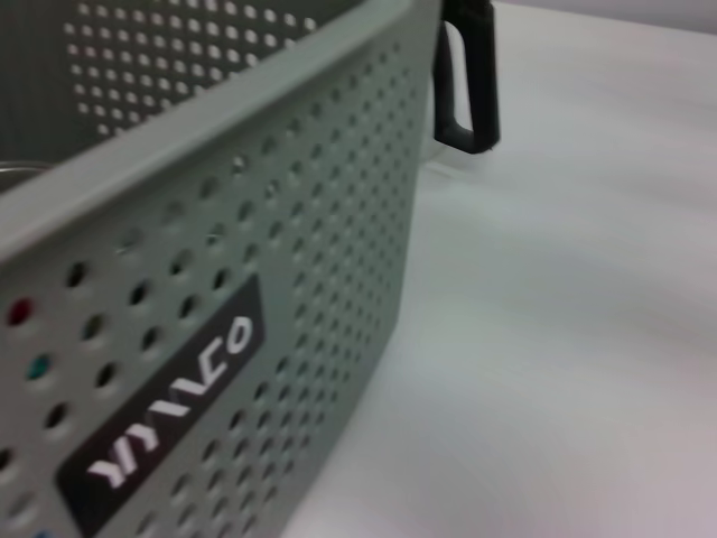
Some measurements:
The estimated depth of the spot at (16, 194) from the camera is 8.9 cm.
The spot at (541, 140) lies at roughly 48.1 cm from the camera.
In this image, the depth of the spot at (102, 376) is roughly 11.3 cm.
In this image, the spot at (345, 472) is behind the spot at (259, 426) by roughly 7.1 cm.
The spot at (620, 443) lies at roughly 26.2 cm from the camera.
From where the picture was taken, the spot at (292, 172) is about 15.3 cm away.
